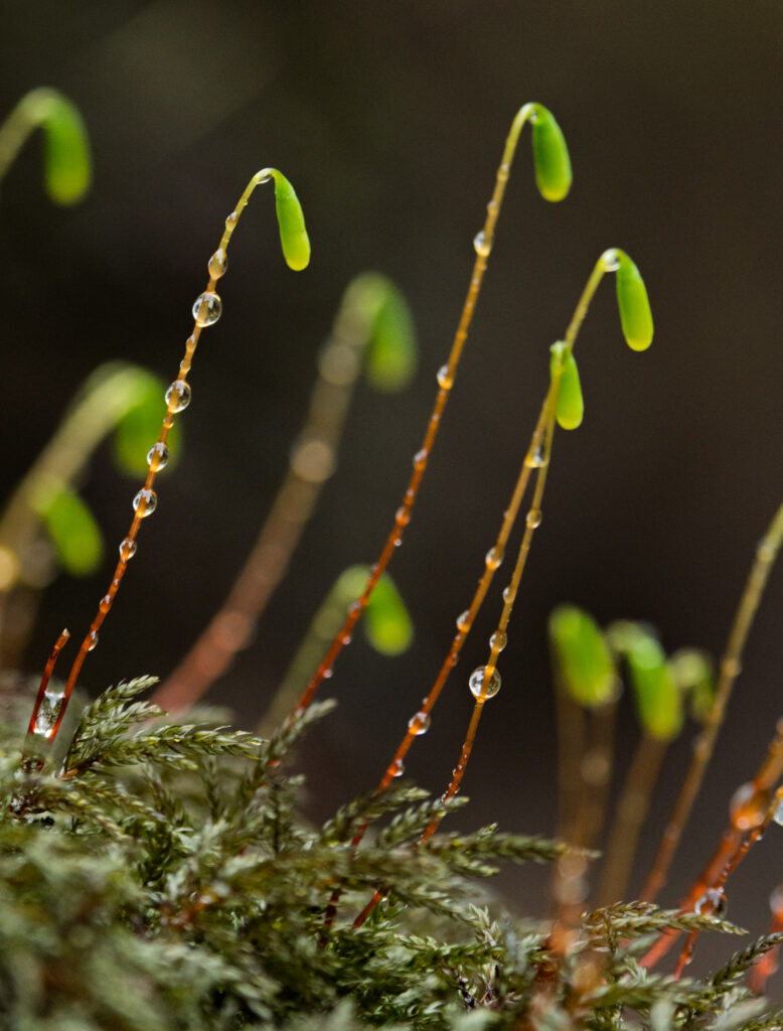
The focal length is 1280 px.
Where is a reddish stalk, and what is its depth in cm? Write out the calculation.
Pixel: (435, 414)
Endpoints: (299, 711), (529, 104)
Size in the image = sqrt((529 - 299)**2 + (711 - 104)**2) = 649 px
Real size ~ 1.8 cm
Distance = focal length * real size / size in the image = 1280 * 1.8 / 649 = 3.6 cm
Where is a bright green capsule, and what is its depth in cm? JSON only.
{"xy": [60, 145], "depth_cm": 4.3}
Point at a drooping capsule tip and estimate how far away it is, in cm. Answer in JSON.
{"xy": [290, 223], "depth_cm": 3.4}
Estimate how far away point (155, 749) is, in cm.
3.2
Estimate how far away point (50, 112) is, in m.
0.042
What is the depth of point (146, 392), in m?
0.044
